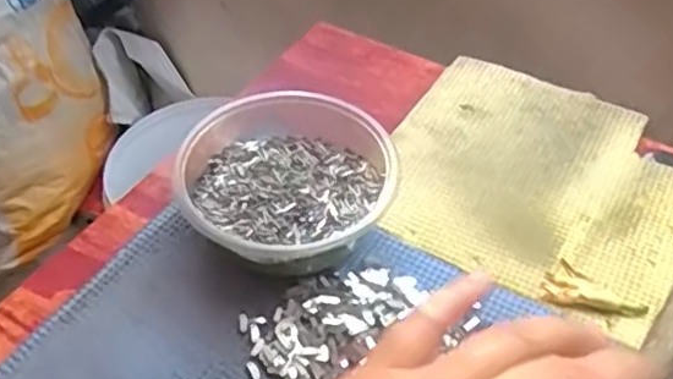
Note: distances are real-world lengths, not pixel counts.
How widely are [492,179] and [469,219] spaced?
36 mm

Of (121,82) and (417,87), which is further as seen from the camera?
(121,82)

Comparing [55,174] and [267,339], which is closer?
[267,339]

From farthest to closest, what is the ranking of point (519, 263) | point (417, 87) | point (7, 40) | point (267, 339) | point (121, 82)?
point (121, 82)
point (7, 40)
point (417, 87)
point (519, 263)
point (267, 339)

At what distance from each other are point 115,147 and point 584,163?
741 millimetres

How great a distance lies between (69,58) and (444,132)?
718 millimetres

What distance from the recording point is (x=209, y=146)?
1.337ft

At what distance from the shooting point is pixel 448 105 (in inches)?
18.81

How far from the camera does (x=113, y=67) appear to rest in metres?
1.11

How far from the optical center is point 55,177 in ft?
3.15

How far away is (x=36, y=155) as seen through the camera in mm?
926

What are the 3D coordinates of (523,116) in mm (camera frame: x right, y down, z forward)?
(118, -46, 474)

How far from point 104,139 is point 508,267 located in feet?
2.52

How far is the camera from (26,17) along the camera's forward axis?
0.91 m

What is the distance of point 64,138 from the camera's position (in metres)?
0.93

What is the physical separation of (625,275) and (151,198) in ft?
0.88

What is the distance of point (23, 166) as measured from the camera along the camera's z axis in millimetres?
925

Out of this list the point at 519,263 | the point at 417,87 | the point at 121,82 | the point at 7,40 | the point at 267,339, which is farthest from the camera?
the point at 121,82

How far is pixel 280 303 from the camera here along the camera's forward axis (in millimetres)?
365

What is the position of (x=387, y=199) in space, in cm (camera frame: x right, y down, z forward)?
(2.4, 0.5, 36.0)

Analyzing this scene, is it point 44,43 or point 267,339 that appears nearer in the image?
point 267,339

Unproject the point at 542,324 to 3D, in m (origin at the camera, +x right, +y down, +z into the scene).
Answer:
(0.067, 0.044, 0.245)

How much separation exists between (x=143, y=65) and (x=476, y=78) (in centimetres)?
79.7
